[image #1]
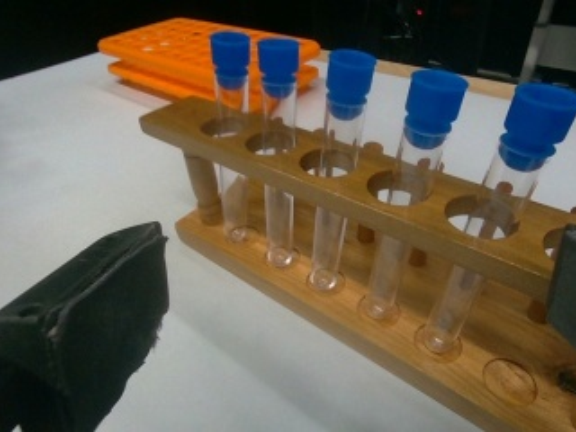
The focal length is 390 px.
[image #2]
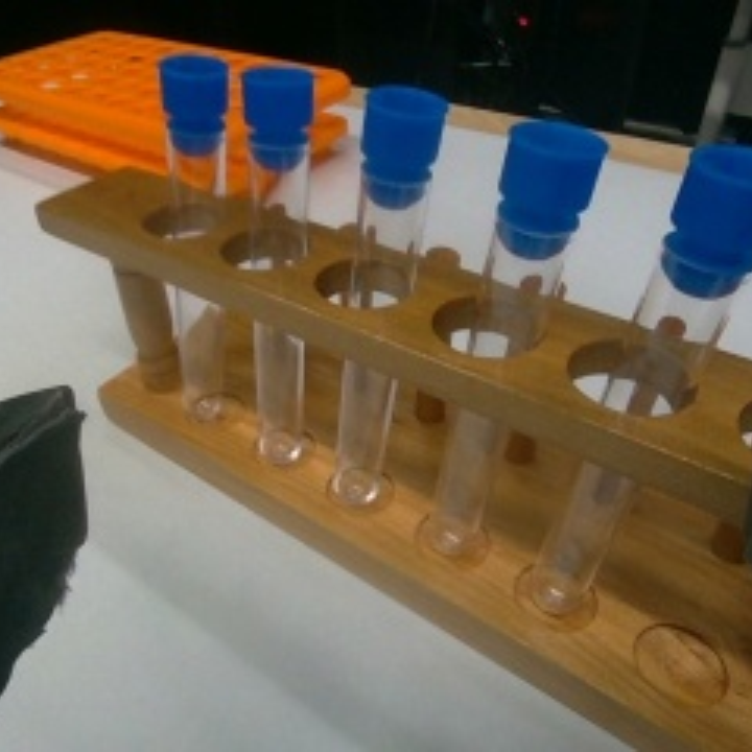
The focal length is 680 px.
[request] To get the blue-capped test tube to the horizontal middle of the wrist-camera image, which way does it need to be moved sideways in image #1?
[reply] Left
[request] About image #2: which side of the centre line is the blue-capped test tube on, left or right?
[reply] Right
